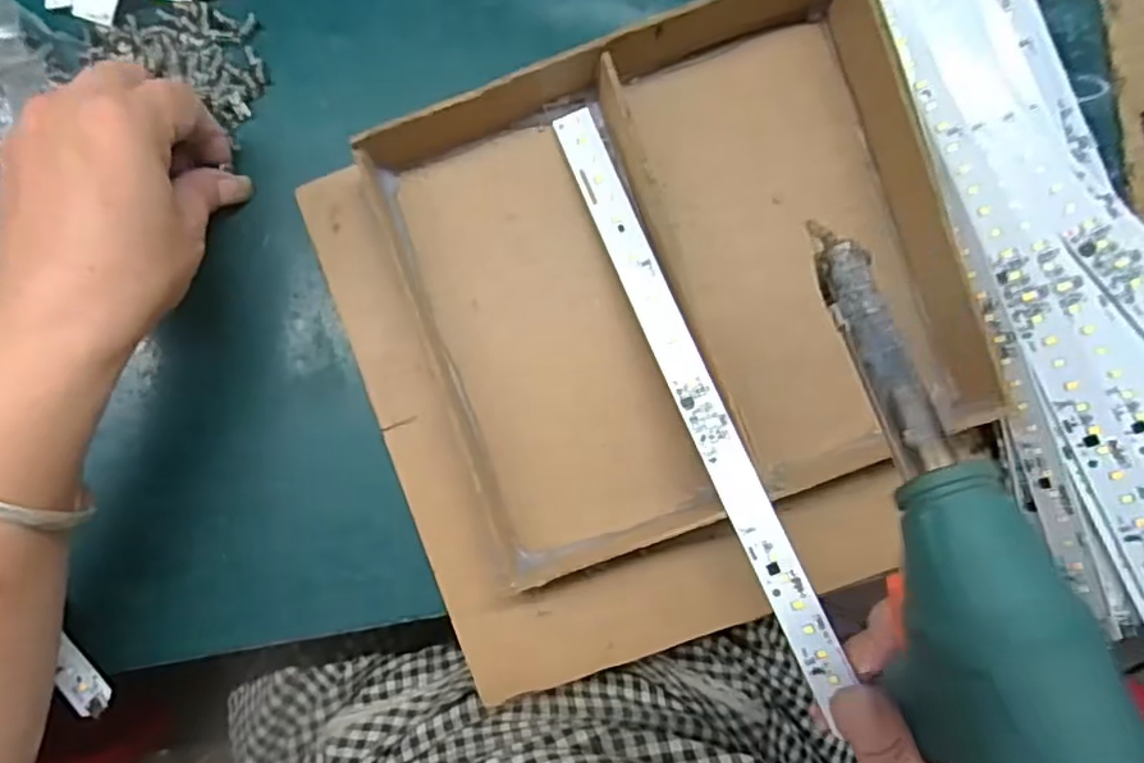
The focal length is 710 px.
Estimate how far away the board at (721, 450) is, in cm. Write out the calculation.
Endpoints: (567, 111), (836, 693)
Actual span ≈ 26.8 cm
Span in the image = √((836 − 567)² + (693 − 111)²) = 641 px
Distance from the camera = focal length × actual span / span in the image = 710 × 26.8 / 641 = 29.7 cm
